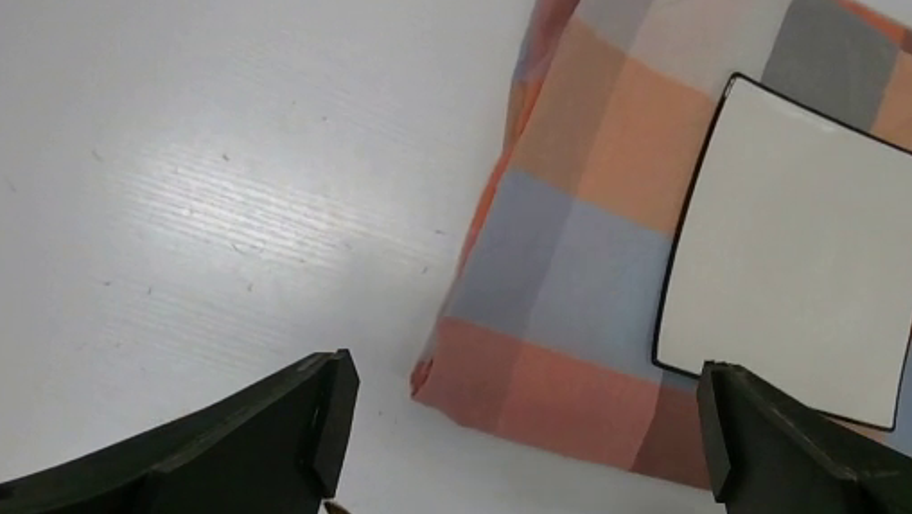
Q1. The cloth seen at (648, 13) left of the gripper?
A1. Nope

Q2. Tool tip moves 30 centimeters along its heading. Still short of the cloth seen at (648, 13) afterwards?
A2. Yep

